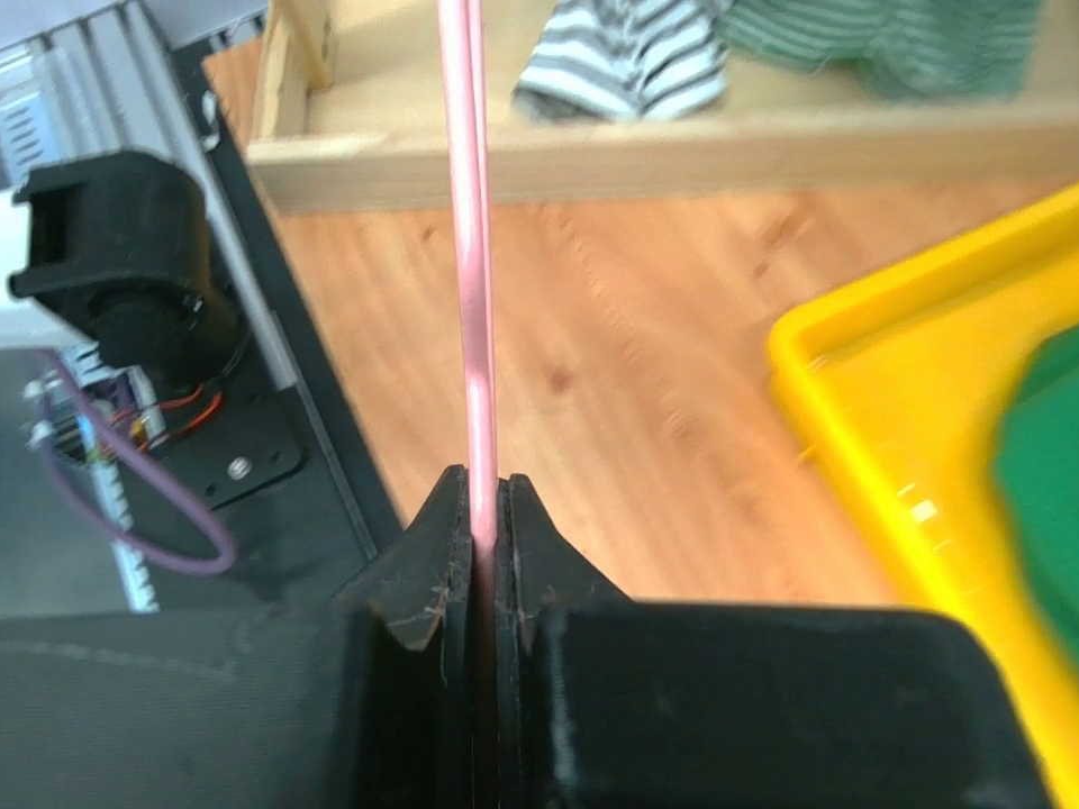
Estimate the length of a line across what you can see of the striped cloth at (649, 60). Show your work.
True span ≈ 12.7 cm
Opposite edges: (528, 60), (724, 60)
Span in the image = 724 - 528 = 196 px
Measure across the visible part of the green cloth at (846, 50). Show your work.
True span ≈ 18.6 cm
Opposite edges: (739, 50), (1031, 50)
Span in the image = 1031 - 739 = 292 px
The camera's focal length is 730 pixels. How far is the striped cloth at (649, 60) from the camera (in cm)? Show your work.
Distance from the camera = focal length × true span / span in the image = 730 × 12.7 / 196 = 47.3 cm
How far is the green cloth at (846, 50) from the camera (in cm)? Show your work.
Distance from the camera = focal length × true span / span in the image = 730 × 18.6 / 292 = 46.5 cm
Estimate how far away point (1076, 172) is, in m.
0.443
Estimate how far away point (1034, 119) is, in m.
0.404
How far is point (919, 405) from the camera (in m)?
0.405
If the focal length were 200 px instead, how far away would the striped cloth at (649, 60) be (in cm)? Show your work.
Distance from the camera = focal length × true span / span in the image = 200 × 12.7 / 196 = 13.0 cm
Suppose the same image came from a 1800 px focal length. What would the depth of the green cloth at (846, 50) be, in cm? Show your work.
Distance from the camera = focal length × true span / span in the image = 1800 × 18.6 / 292 = 114.7 cm
